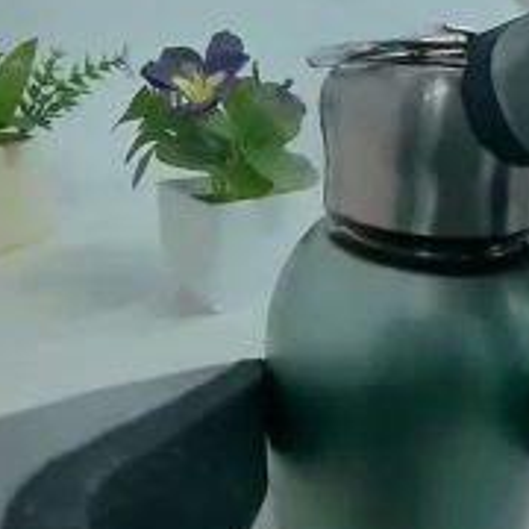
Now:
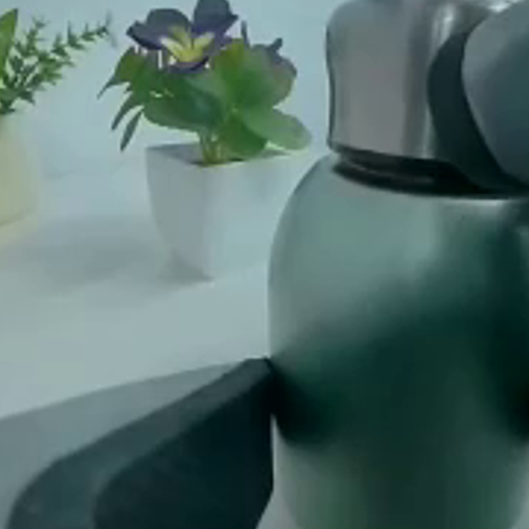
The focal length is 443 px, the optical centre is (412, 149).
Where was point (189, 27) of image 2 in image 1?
[201, 66]
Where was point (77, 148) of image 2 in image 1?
[92, 175]
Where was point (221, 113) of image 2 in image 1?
[230, 153]
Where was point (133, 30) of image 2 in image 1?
[147, 70]
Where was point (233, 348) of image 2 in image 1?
hidden
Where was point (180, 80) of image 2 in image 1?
[191, 121]
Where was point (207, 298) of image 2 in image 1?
[212, 327]
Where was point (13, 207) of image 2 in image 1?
[27, 232]
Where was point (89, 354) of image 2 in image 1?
[98, 384]
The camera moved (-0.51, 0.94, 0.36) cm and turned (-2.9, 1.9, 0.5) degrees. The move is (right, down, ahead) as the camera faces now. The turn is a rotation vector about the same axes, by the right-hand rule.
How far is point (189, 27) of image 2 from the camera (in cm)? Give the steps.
Match in image 1: (201, 66)
Lens distortion: too large to triangulate
Estimated depth ≈ 21.5 cm
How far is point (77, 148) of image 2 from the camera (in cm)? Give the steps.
Match in image 1: (92, 175)
Lens distortion: too large to triangulate
Estimated depth ≈ 39.9 cm
